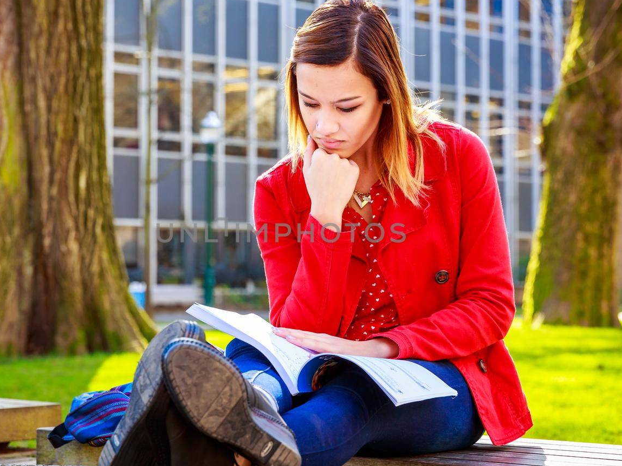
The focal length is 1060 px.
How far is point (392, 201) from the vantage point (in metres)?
3.28

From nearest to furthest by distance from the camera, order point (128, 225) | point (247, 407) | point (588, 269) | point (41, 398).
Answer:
point (247, 407) → point (41, 398) → point (588, 269) → point (128, 225)

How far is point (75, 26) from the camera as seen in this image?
1055cm

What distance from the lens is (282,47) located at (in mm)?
31443

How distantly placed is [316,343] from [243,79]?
27716 mm

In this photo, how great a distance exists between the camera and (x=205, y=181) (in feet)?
96.2

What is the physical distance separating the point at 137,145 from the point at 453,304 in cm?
2576

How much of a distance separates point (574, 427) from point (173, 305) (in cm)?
2232

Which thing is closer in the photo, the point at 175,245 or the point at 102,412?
the point at 102,412

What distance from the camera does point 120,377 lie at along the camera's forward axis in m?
8.19

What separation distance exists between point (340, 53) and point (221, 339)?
9.78 metres

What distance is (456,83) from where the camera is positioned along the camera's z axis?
35.2m

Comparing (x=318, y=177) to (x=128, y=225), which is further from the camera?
(x=128, y=225)

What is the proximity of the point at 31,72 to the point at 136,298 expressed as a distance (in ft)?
46.0

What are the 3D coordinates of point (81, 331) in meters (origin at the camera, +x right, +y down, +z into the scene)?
(-2.31, 0.99, 10.60)

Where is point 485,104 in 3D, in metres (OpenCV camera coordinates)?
(5.88, -4.34, 36.00)

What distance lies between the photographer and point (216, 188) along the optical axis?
2951 cm

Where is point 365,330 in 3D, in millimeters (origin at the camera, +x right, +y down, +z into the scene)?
(170, 301, 3283)

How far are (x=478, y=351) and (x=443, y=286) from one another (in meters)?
0.23

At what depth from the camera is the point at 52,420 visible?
4618 millimetres

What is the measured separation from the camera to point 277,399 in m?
2.74

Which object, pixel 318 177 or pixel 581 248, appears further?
pixel 581 248

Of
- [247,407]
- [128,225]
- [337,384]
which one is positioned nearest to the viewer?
[247,407]
